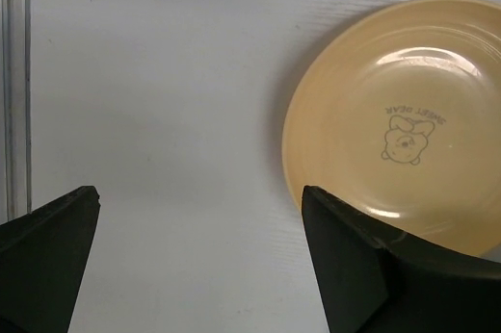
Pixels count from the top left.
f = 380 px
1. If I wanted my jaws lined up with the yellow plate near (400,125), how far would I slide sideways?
14.7 cm to the right
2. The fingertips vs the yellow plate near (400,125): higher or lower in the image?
Lower
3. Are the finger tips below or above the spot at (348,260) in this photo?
Above
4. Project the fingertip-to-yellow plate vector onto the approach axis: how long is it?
Around 11.0 cm
